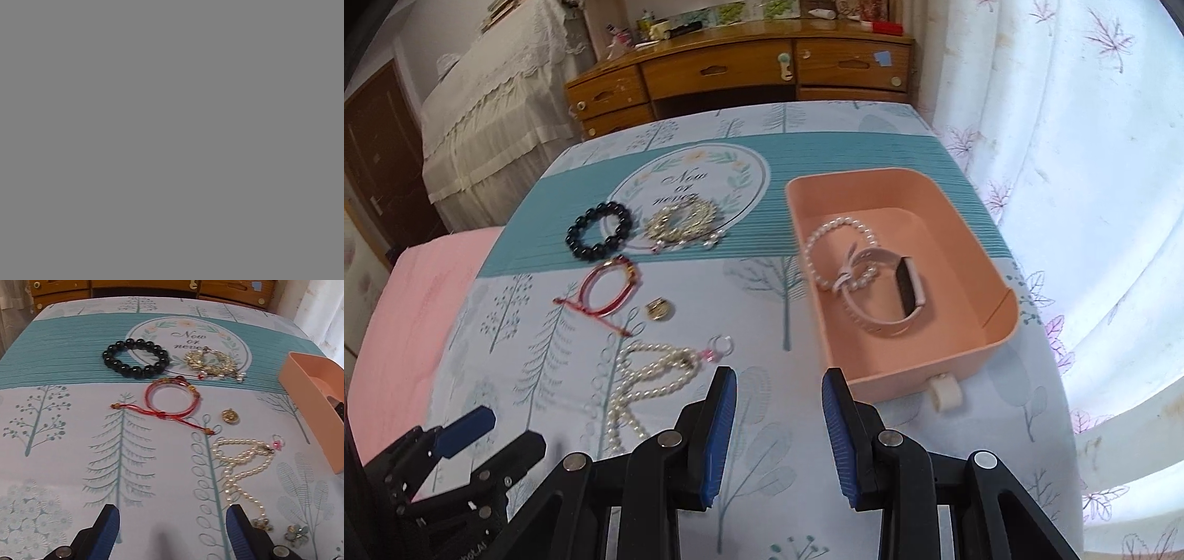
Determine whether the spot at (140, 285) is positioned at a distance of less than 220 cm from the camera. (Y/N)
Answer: Y.
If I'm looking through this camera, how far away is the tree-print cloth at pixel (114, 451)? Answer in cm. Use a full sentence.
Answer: The camera depth at the tree-print cloth at pixel (114, 451) is 20.4 cm.
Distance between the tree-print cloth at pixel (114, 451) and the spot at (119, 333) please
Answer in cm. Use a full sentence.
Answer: distance from the tree-print cloth at pixel (114, 451) to the spot at (119, 333) is roughly 23.7 cm
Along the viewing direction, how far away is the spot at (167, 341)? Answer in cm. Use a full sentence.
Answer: In this image, the depth of the spot at (167, 341) is roughly 34.7 cm.
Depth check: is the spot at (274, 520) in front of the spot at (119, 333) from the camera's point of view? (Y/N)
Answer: Y.
